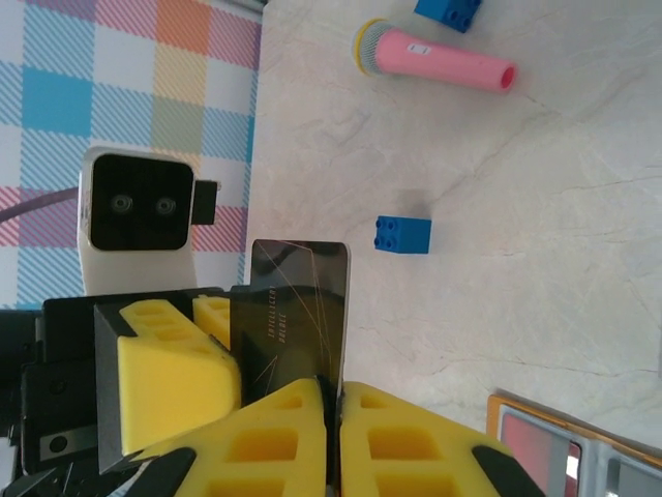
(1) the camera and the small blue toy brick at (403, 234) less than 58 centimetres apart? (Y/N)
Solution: Y
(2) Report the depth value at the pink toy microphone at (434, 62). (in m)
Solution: About 0.337 metres
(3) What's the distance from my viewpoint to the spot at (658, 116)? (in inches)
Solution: About 9.1 inches
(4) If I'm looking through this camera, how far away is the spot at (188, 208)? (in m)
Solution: About 0.188 metres
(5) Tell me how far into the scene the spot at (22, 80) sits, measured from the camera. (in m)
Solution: About 0.584 metres
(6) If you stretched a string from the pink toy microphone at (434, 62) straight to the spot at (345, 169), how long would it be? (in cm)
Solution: About 17.4 centimetres
